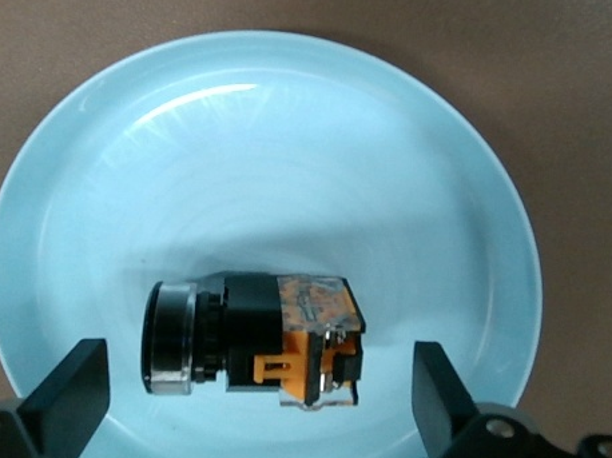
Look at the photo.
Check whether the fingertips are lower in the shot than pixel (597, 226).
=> yes
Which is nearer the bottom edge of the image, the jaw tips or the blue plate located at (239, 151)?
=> the jaw tips
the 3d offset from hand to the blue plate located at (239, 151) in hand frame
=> 7 millimeters left / 69 millimeters up / 15 millimeters forward
